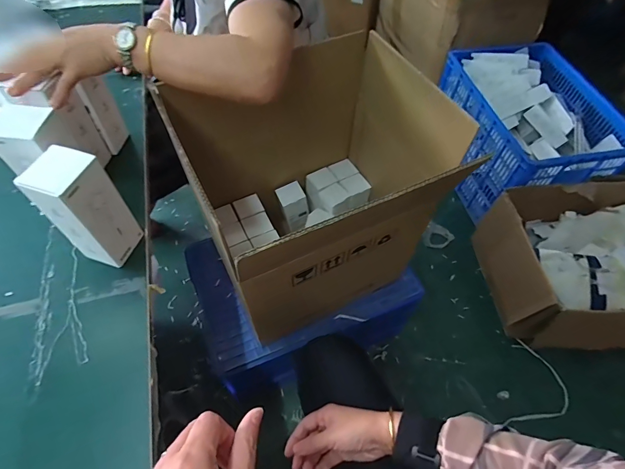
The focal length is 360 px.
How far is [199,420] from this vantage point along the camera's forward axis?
0.969 feet

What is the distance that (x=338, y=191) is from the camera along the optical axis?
3.067 feet

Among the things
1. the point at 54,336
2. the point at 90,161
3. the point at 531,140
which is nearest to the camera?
the point at 90,161

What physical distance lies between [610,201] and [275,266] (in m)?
1.274

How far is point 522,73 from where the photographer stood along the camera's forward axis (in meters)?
1.463

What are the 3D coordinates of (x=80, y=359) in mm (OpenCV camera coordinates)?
(-296, 160, 459)

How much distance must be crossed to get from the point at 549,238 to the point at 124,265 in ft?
4.618

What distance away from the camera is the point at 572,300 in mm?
1158

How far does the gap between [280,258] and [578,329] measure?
0.934 metres

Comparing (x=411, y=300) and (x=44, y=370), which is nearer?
(x=44, y=370)

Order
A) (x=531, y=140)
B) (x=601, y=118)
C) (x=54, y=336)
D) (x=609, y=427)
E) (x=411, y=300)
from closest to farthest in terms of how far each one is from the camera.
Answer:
(x=54, y=336) → (x=411, y=300) → (x=609, y=427) → (x=601, y=118) → (x=531, y=140)

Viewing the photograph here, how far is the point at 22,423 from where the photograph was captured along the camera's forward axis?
41.6cm

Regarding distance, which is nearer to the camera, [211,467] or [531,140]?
[211,467]

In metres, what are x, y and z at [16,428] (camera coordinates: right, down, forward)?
(-0.339, 0.223, 0.412)

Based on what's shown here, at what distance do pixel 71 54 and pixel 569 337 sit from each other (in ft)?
4.606

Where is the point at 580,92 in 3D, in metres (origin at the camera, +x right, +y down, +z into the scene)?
(1.084, -0.571, 1.427)

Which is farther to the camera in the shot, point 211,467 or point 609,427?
point 609,427

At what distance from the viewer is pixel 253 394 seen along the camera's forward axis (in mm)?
1096

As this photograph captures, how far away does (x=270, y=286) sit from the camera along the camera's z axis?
901 mm

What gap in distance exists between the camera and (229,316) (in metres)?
0.931

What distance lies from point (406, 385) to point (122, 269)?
3.121 feet

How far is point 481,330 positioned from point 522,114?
916 millimetres

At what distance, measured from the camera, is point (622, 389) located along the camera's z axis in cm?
111.9
